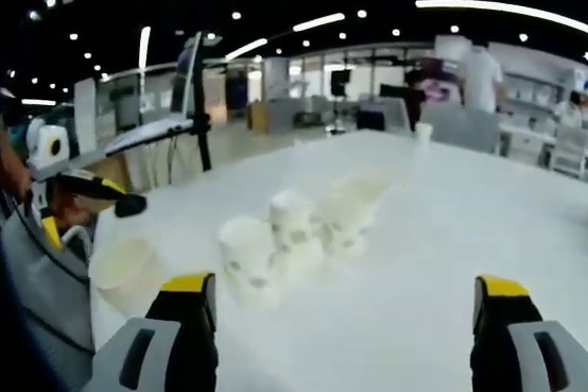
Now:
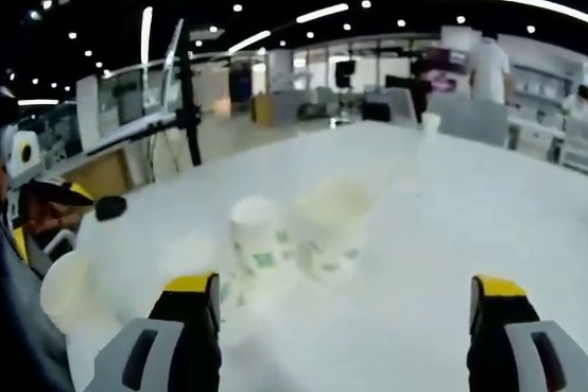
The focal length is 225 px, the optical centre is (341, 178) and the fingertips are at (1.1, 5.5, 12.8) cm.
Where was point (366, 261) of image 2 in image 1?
[368, 259]
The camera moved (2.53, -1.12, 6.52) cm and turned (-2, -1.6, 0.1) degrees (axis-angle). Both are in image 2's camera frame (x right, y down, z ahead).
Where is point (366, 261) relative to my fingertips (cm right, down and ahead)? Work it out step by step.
Same point in image 1: (368, 259)
Lens distortion: too large to triangulate
Depth ≈ 24.3 cm
Right of the camera ≈ 2.8 cm
Down from the camera ≈ 9.4 cm
From the fingertips = (right, down, depth) - fingertips = (2.8, 9.4, 24.3) - (1.1, 5.5, 12.8) = (1.7, 3.9, 11.5) cm
Between the fingers? no
